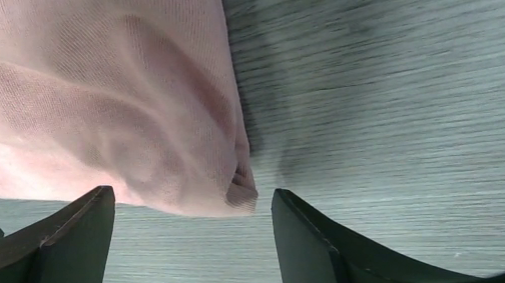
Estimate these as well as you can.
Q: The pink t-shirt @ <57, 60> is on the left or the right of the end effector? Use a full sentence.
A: To center on the pink t-shirt @ <57, 60>, the arm must translate left.
